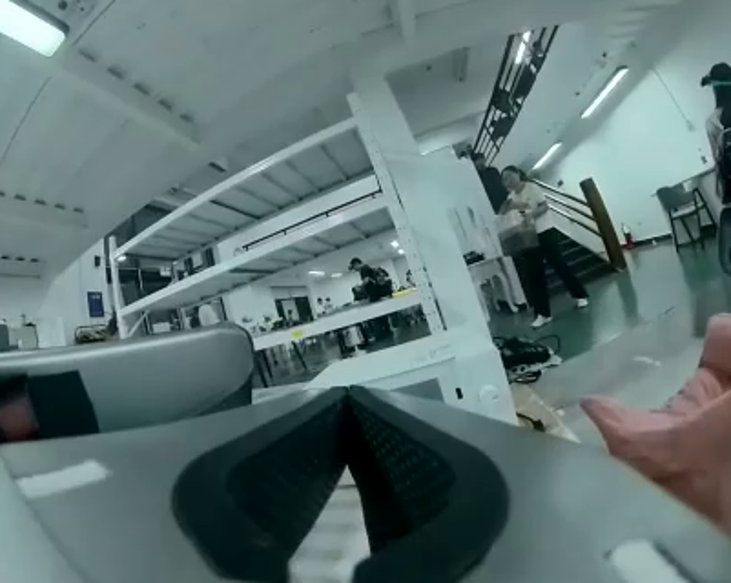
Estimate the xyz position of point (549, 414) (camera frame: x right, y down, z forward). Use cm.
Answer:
(42.4, 29.5, 56.0)

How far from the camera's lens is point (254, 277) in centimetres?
177.2

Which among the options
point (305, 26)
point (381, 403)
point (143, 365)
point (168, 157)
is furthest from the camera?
point (168, 157)

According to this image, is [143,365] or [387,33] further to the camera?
[387,33]

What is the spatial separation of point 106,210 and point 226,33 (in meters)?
2.38

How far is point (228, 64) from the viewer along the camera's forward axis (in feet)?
4.66

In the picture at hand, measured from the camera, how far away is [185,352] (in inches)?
3.04

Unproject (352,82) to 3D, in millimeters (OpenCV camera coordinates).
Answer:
(-80, -1415, 1554)

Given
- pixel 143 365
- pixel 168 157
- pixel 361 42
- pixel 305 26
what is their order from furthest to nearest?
1. pixel 168 157
2. pixel 361 42
3. pixel 305 26
4. pixel 143 365

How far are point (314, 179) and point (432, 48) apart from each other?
1349mm

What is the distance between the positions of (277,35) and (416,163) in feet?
4.33

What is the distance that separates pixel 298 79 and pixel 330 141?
3.449ft

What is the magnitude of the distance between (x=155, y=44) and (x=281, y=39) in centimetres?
84.3

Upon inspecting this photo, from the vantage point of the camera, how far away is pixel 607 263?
3022 mm

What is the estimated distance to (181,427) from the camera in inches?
2.61

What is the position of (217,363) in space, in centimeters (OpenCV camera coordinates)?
(-5.1, 2.6, 8.9)

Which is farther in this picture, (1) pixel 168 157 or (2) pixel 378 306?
(1) pixel 168 157

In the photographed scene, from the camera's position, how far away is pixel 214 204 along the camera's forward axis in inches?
54.98

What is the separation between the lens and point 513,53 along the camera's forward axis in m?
2.88

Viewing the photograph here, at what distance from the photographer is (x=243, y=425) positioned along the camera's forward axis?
73 mm

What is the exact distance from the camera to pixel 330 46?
1557mm

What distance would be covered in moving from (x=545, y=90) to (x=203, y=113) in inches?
167.30
